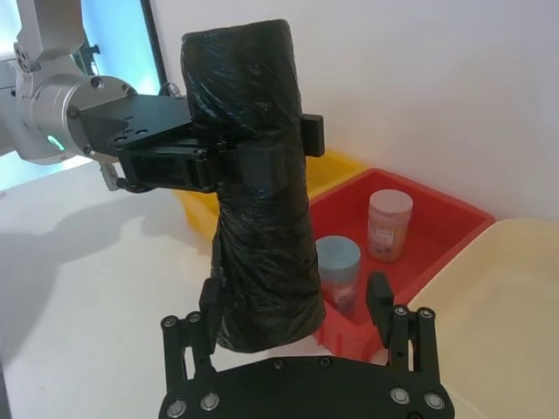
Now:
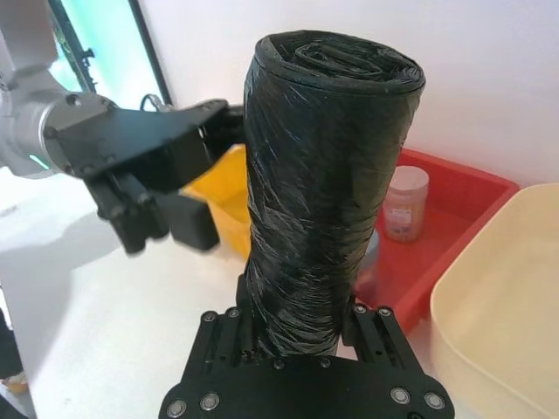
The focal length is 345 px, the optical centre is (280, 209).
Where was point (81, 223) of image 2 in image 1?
[73, 218]
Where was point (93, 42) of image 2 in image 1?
[100, 39]
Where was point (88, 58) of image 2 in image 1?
[93, 54]
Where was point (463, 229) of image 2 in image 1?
[441, 254]
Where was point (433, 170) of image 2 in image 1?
[417, 196]
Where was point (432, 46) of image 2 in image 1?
[425, 81]
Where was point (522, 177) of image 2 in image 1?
[499, 211]
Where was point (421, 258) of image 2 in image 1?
[399, 279]
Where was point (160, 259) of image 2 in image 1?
[147, 259]
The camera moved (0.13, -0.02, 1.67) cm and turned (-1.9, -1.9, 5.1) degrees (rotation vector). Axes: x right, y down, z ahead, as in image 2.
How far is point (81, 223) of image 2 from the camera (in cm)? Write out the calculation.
In image 1: (73, 218)
Lens distortion: small
Corrected for the turn = (73, 218) rotated by (1.9, 1.9, -5.1) degrees = (90, 224)
Disparity in x = 90 - 81 = 9 px, too small to triangulate
Estimated depth: about 56.8 cm
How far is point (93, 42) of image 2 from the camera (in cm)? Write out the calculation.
In image 1: (100, 39)
Lens distortion: small
Corrected for the turn = (100, 39) rotated by (1.9, 1.9, -5.1) degrees = (97, 44)
Disparity in x = 97 - 93 = 4 px, too small to triangulate
Estimated depth: about 122.4 cm
